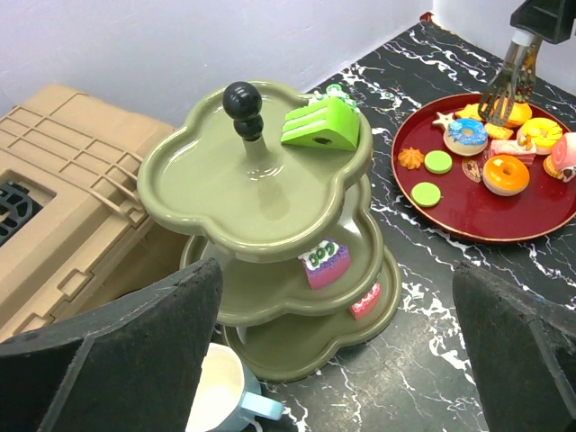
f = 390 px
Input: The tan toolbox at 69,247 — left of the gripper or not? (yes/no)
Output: Yes
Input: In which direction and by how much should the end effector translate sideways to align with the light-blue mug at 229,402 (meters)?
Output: 0.105 m to the left
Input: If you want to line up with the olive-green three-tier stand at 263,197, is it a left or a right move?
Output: Left
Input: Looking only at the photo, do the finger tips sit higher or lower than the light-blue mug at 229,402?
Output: Higher
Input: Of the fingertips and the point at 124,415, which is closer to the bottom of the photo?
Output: The point at 124,415
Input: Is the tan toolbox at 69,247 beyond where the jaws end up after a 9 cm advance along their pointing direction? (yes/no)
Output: Yes
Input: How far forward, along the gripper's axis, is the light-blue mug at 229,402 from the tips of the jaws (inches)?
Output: About 0.8 in
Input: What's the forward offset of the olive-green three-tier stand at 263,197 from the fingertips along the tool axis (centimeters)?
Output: About 13.9 cm
